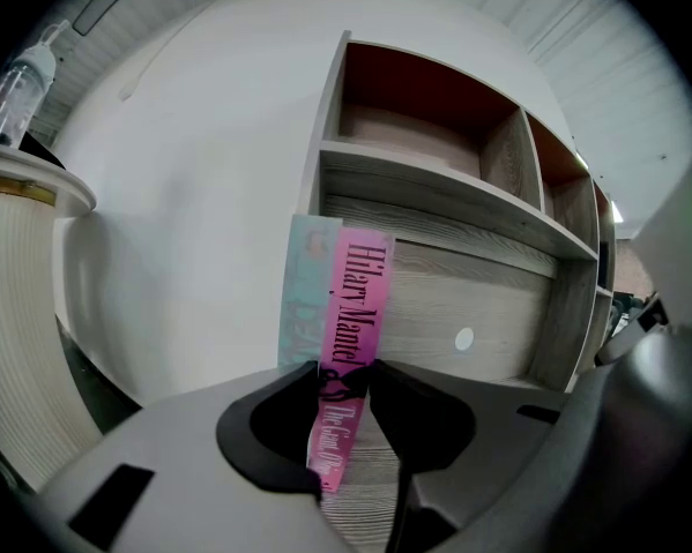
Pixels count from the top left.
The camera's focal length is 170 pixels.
### Camera distance of the pale teal book @ <309, 289>? Tell me briefly.
I'd estimate 115 millimeters.

### What's the depth of the pink book @ <358, 298> in this frame? Tell me briefly.
93 millimeters or so.

### distance camera point <208, 139>
Tell me briefly.
253 millimeters or so.

### Estimate depth: point <341, 161>. Tell me briefly.
I'd say 160 millimeters.

### Distance between the pink book @ <358, 298> and the pale teal book @ <309, 289> please
Tell me briefly.
Straight line: 38 millimeters.

